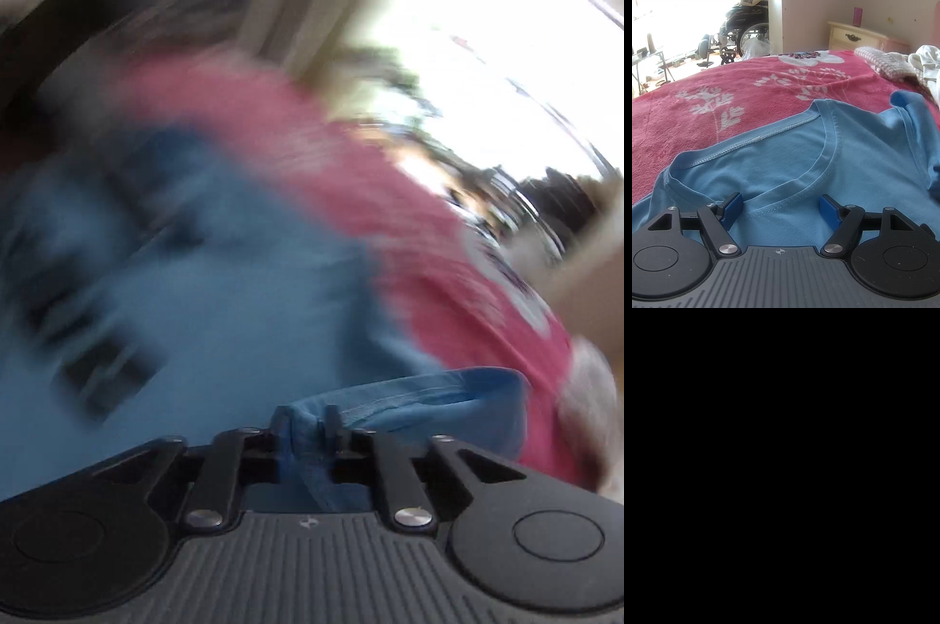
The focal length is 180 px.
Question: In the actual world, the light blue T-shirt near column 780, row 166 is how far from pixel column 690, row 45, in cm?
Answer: 288cm.

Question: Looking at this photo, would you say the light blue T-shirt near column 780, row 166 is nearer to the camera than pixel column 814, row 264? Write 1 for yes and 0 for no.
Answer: 0

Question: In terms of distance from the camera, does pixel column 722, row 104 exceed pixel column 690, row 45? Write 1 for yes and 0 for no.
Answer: 0

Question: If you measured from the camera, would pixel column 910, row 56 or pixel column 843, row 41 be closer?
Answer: Pixel column 910, row 56.

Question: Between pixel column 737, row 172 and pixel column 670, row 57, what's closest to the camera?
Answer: Pixel column 737, row 172.

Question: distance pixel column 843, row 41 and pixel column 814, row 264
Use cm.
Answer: 146cm.

